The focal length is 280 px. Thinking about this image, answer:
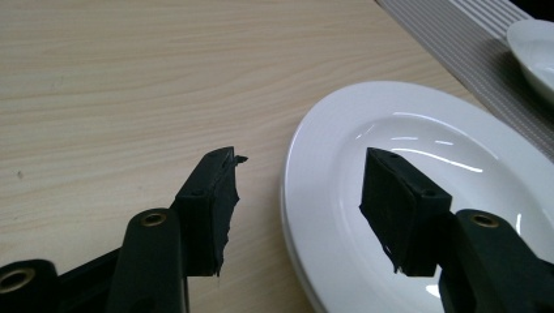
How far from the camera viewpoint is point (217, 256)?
0.078m

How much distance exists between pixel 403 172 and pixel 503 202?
178mm

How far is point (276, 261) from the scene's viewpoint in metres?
0.173

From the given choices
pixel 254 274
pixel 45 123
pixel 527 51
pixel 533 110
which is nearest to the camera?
pixel 254 274

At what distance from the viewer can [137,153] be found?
19.6 centimetres

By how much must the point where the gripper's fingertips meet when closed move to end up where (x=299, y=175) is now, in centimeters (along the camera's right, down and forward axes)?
(0.3, 0.4, 4.9)

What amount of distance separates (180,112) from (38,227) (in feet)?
0.379

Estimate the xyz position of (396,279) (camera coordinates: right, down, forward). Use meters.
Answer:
(0.072, 0.074, 0.168)

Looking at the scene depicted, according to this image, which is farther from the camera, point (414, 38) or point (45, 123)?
point (414, 38)

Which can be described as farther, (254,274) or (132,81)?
(132,81)

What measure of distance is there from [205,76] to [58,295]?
217 millimetres

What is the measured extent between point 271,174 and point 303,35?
0.622ft

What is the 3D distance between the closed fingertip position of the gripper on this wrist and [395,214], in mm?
40

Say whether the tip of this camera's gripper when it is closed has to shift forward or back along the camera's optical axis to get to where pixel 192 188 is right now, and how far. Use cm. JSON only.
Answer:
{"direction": "back", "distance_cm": 3.5}

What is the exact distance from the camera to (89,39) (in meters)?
0.250

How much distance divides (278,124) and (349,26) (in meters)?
0.200

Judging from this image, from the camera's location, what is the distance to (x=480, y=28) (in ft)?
1.381

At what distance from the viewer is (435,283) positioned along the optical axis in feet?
0.565

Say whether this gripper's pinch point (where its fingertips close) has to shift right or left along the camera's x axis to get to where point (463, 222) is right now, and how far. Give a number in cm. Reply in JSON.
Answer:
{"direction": "right", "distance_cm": 3.4}

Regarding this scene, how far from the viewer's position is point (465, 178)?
0.714ft

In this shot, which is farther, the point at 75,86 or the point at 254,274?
the point at 75,86

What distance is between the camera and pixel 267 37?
0.997 feet

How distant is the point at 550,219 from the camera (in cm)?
18.5

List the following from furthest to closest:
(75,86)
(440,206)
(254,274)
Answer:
(75,86) > (254,274) > (440,206)

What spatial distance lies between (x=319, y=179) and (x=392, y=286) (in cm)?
7.6

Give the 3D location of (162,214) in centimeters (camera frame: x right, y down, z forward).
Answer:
(-2.8, 1.5, 7.1)

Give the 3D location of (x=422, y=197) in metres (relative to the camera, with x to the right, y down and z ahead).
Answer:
(0.038, 0.011, 0.072)
